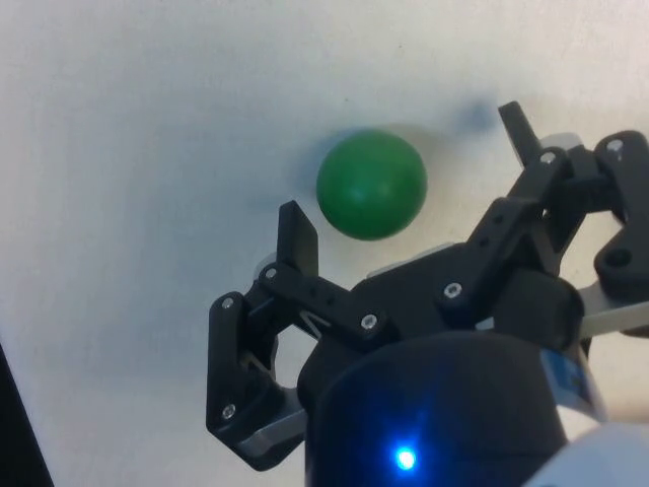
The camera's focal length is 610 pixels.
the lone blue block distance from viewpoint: Not in the image
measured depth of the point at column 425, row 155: 0.260 m
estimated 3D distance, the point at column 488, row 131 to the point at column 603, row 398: 0.194 m
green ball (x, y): column 370, row 185
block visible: No
